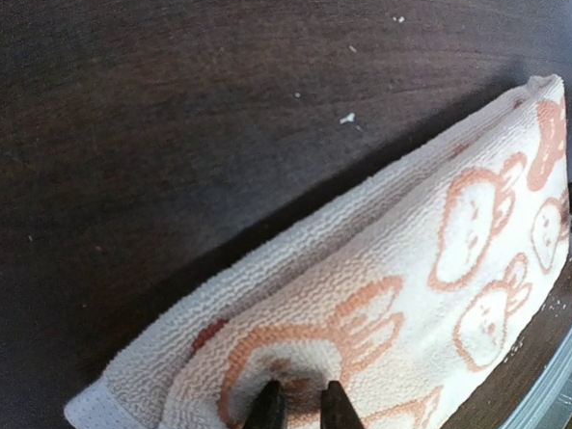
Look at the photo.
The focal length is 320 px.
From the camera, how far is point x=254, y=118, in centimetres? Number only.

8.3

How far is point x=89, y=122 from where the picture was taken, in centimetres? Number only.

6.5

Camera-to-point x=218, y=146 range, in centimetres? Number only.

8.0

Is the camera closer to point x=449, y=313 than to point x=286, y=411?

No.

